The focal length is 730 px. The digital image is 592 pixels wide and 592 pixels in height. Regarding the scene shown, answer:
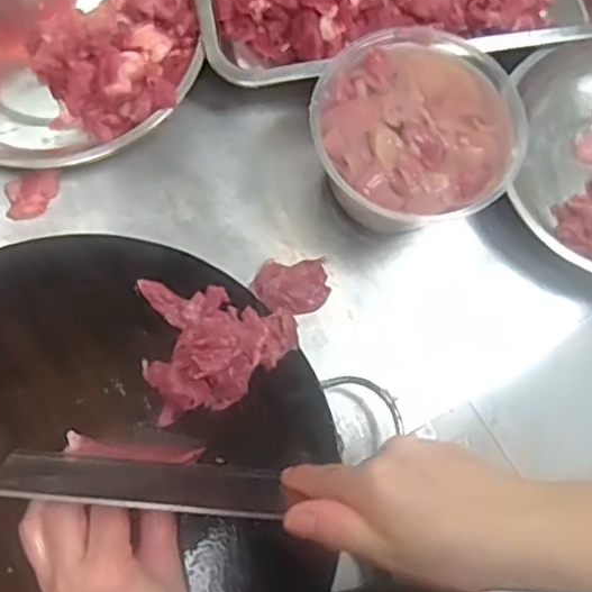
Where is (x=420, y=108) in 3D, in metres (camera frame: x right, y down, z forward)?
(0.085, -0.131, 0.520)

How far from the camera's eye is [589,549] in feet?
1.06

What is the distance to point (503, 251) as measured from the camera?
57.5cm

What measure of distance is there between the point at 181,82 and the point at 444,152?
197 mm

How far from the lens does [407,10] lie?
0.58 metres

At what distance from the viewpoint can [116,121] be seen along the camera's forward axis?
0.56m

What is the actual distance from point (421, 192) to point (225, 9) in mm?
230

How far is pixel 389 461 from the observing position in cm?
36.3

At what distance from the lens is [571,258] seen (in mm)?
544

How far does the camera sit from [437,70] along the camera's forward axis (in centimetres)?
53.3

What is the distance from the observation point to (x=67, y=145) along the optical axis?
55.6 cm

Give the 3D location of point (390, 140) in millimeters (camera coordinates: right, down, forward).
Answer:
(62, -106, 508)

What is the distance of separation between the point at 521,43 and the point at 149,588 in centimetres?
46.9

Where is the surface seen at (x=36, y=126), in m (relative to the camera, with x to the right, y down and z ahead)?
(-0.204, -0.133, 0.557)

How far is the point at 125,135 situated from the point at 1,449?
25.1 centimetres

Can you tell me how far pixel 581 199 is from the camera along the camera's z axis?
0.59m
